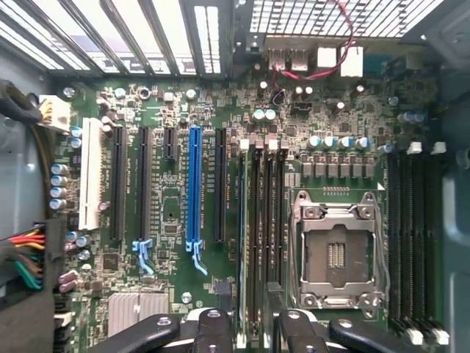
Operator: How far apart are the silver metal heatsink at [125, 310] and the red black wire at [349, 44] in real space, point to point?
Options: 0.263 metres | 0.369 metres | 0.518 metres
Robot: 0.263 metres
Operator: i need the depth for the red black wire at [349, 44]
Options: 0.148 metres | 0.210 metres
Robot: 0.210 metres
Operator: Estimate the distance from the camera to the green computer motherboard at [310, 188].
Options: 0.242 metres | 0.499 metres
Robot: 0.242 metres
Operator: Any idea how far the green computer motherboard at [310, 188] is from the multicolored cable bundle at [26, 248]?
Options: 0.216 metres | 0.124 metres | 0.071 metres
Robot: 0.216 metres
